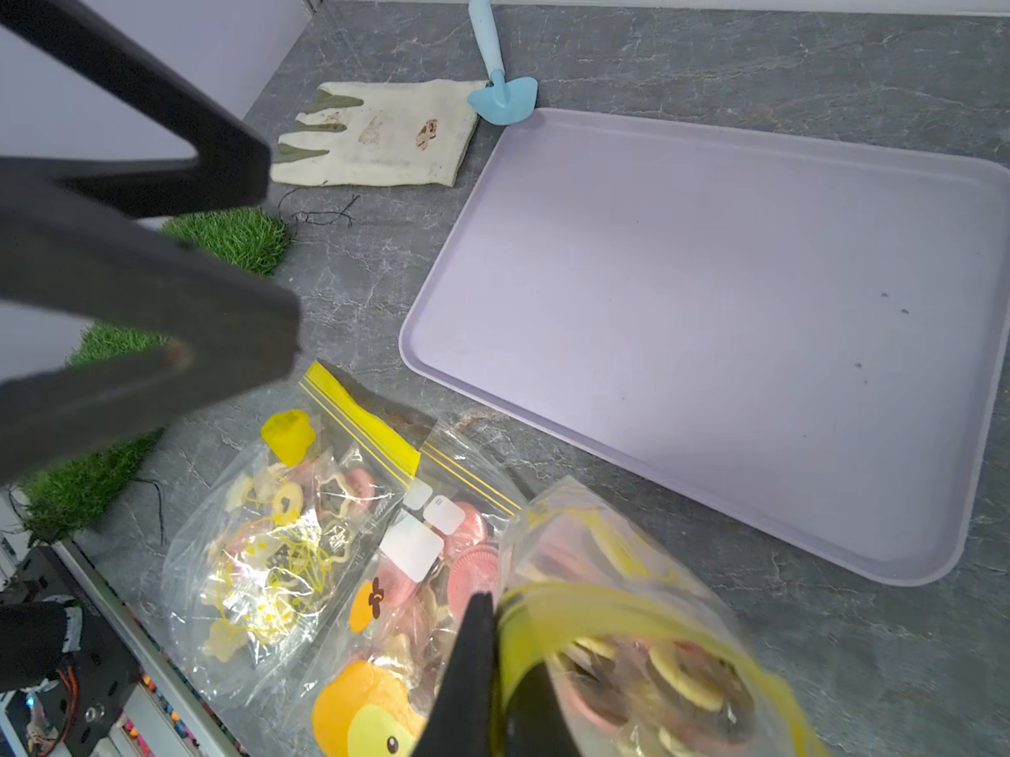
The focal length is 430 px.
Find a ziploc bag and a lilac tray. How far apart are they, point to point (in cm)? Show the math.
Ziploc bag: at (283, 532), depth ≈ 32.2 cm
Lilac tray: at (733, 303), depth ≈ 31.3 cm
Offset in the image plane ≈ 36.6 cm
Depth offset = 32.2 - 31.3 = 0.9 cm
Straight-line distance = √(offset in the image plane² + depth offset²) = √(36.6² + 0.9²) = 36.6 cm
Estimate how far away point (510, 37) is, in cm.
48.3
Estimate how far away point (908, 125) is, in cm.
32.0
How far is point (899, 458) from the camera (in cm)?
25.5
